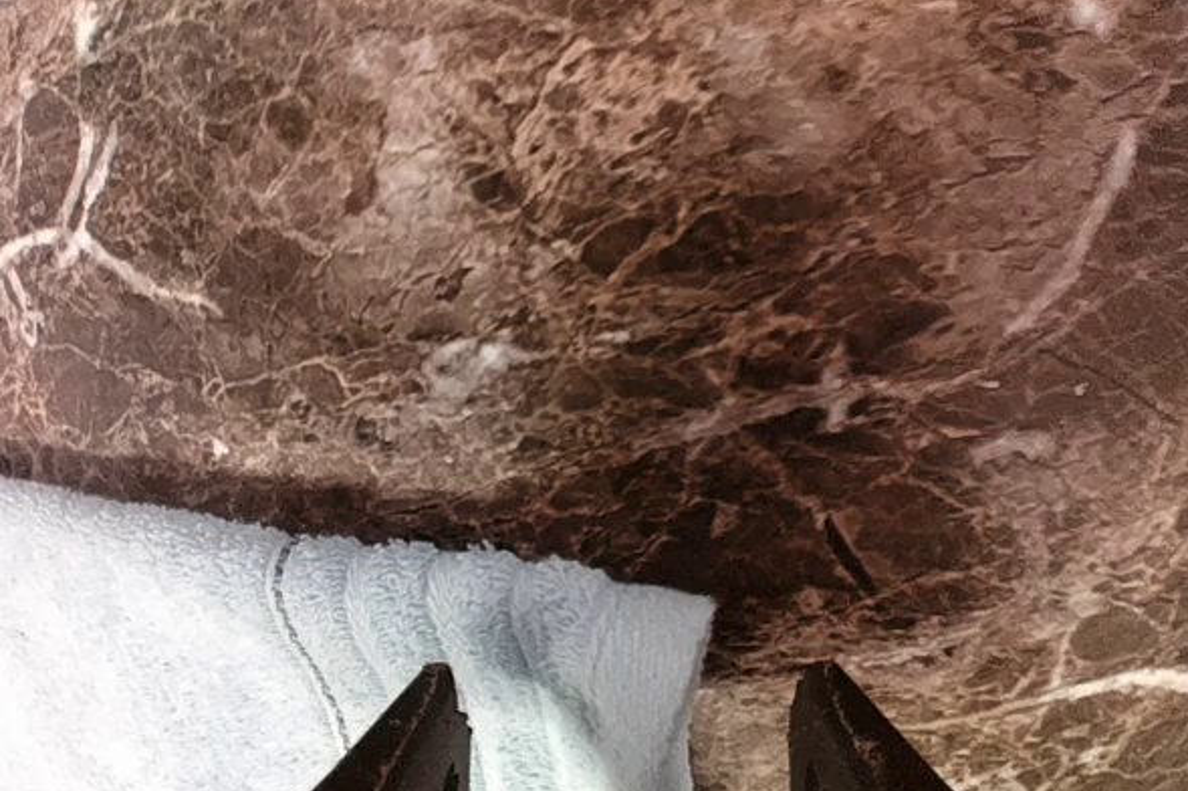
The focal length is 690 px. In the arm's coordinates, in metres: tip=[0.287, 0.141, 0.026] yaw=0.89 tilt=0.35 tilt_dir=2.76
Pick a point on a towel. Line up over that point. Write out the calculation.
Towel: pixel (194, 660)
Where the gripper would land: (636, 664)
Gap right in the image ≈ -0.097 m
Gap up in the image ≈ -0.018 m
Image right, in the arm's axes = (cos(yaw), sin(yaw)) = (cos(0.89), sin(0.89)) = (0.629, 0.777)
Image up, in the arm's axes = (-sin(yaw), cos(yaw)) = (-0.777, 0.629)
Move = gap right × image right + gap up × image up = -0.097 × (0.629, 0.777) + (-0.018) × (-0.777, 0.629) = (-0.047, -0.087) m
New position = tip + move = (0.287, 0.141) + (-0.047, -0.087) = (0.240, 0.054) m
Length of the move = √((-0.047)² + (-0.087)²) = 0.099 m
Lined up before the move (within 0.02 m)? 0.099 ≥ 0.02, so no
